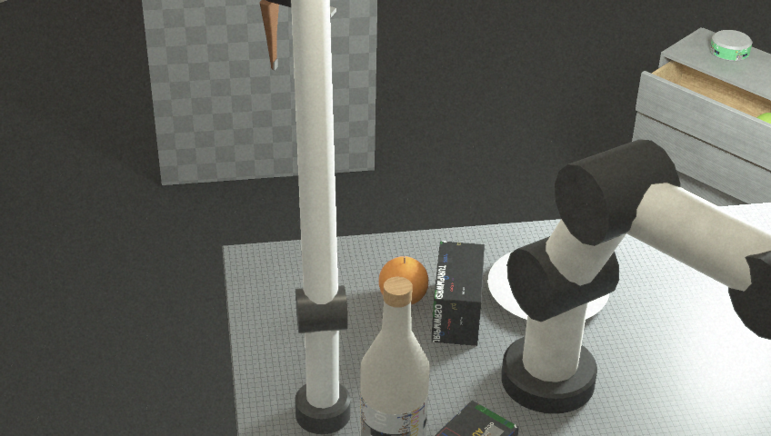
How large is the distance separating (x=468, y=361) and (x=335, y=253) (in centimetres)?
31.8

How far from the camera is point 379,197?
10.290 ft

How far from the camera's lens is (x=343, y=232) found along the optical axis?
301.5cm

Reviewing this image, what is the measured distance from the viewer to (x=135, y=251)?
2941mm

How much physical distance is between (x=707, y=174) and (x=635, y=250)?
0.867m

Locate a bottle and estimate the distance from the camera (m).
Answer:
(395, 371), 1.322 m

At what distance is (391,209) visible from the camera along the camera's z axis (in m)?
3.097

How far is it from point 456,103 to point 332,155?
7.170ft

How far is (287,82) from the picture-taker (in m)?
3.031

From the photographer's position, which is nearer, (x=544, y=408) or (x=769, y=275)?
(x=769, y=275)

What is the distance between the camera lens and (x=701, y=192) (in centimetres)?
269.0

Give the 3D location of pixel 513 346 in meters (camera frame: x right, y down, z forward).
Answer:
(0.166, 0.168, 1.610)

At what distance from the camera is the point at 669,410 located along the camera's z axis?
157.2cm

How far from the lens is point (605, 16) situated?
3.958 m

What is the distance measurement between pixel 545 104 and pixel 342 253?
1817 mm

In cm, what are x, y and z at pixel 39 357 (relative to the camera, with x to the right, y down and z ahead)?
(-74.0, 29.8, 264.2)

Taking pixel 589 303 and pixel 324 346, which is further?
pixel 589 303

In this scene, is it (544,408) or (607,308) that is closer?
(544,408)
